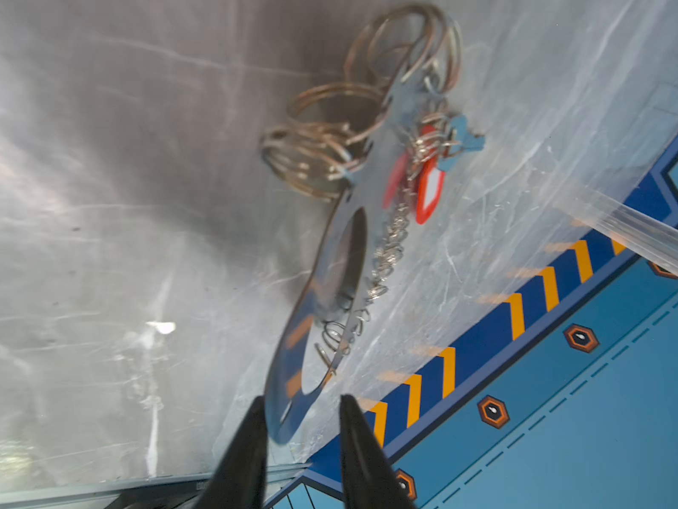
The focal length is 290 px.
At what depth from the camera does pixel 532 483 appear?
1.600 feet

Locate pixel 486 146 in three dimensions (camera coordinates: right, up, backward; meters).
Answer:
(0.088, 0.062, -0.185)

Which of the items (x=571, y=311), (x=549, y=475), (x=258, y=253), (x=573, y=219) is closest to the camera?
(x=258, y=253)

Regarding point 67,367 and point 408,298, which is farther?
point 408,298

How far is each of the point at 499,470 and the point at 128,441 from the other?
0.549 metres

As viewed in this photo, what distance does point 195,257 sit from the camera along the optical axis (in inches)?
4.33

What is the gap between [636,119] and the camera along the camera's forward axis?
1.025 ft

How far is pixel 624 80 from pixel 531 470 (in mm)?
509

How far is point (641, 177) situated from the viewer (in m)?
0.517

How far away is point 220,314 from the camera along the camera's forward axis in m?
0.141

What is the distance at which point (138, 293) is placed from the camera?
0.343 ft

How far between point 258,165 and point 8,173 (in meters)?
0.068

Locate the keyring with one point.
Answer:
(369, 176)

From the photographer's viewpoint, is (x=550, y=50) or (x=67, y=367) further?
(x=550, y=50)

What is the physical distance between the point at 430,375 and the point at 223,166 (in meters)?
0.577

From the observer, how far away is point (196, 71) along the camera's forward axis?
0.073 m

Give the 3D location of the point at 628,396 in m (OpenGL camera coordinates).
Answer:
(0.444, -0.204, -0.514)

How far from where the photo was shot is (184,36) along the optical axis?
67 millimetres
